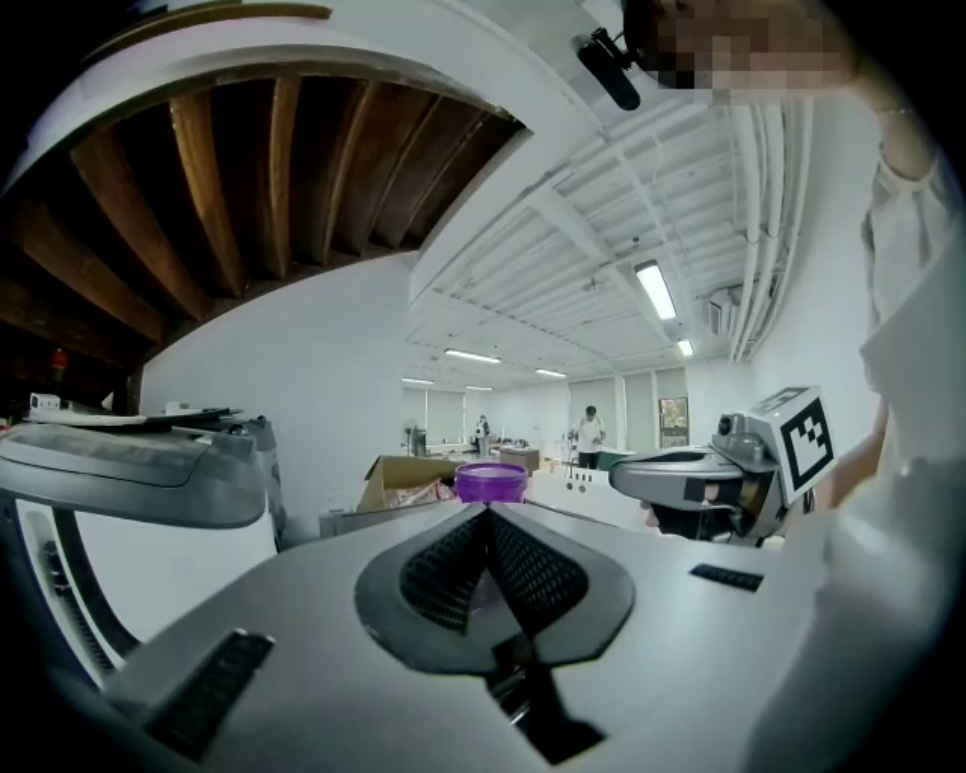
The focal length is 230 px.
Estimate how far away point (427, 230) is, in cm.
156.7
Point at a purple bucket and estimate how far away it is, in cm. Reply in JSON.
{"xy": [491, 482], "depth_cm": 43.7}
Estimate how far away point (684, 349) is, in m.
3.275
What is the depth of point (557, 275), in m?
2.247
